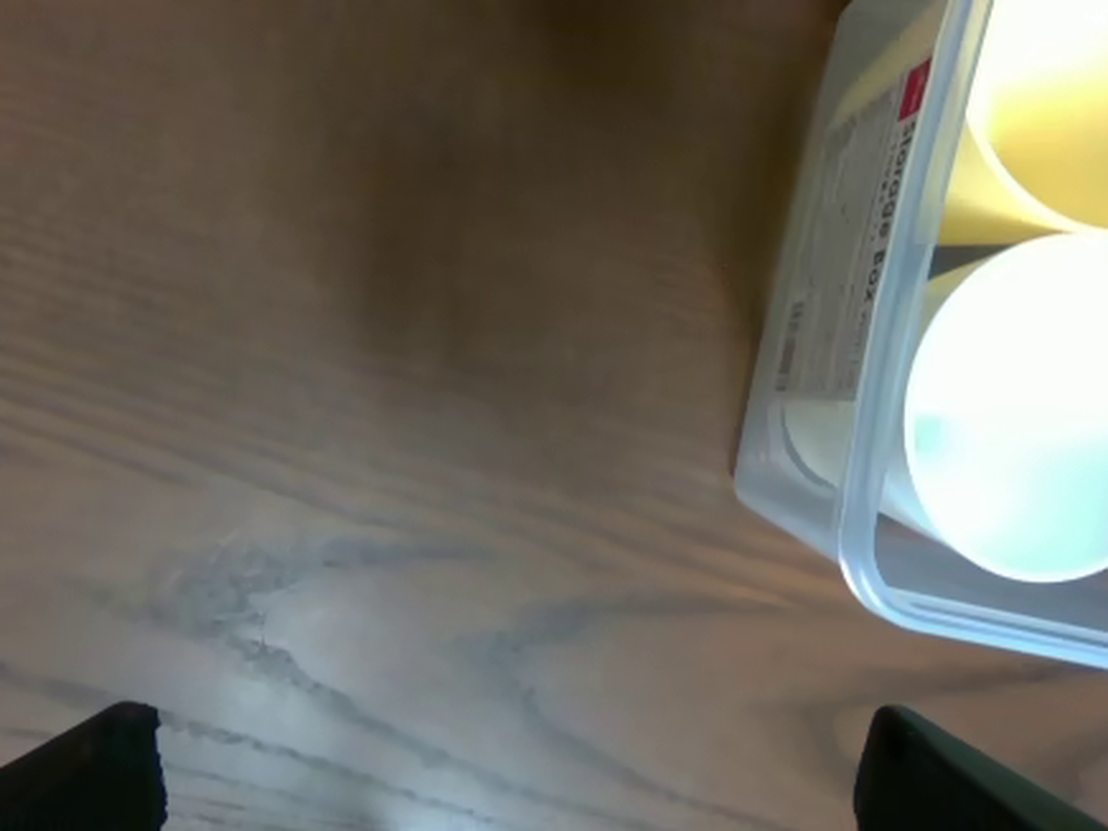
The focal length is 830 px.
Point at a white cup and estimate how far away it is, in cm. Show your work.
Pixel: (1058, 410)
Edges: (1019, 581), (1098, 236)
Apparent span = sqrt((1098 - 1019)**2 + (581 - 236)**2) = 354 px
True span ~ 7.7 cm
Distance = focal length * true span / apparent span = 830 * 7.7 / 354 = 18.1 cm
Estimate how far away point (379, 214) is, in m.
0.250
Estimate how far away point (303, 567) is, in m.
0.258
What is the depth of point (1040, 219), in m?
0.177
